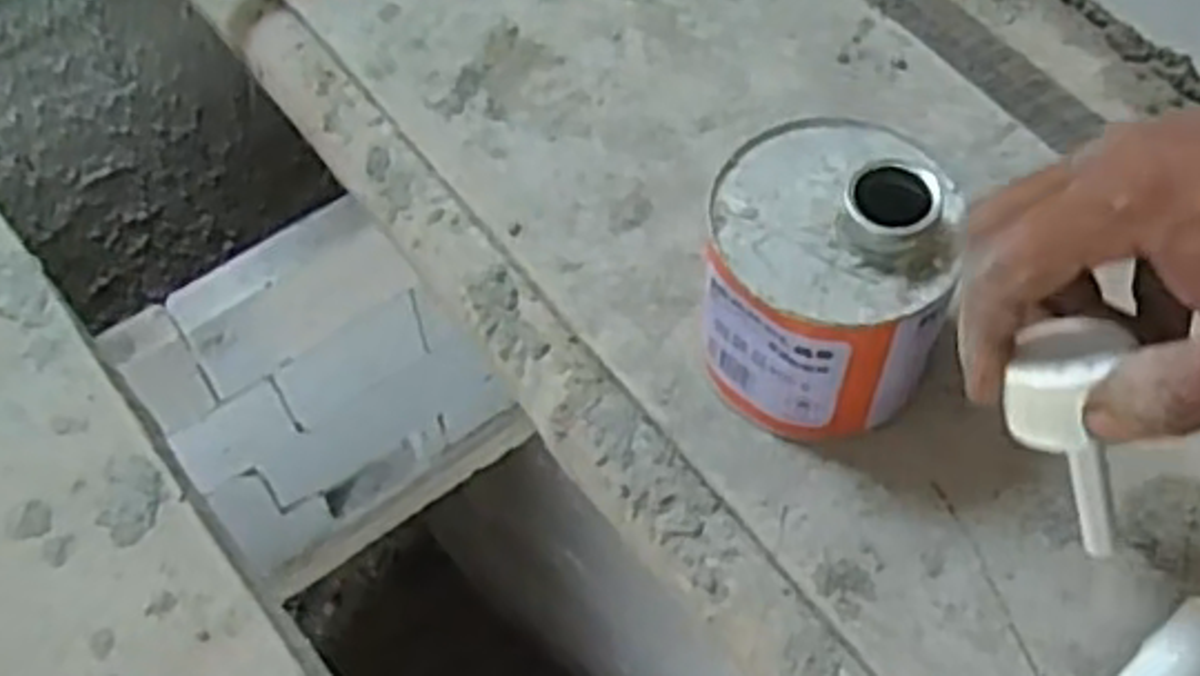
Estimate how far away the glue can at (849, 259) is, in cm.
51.1
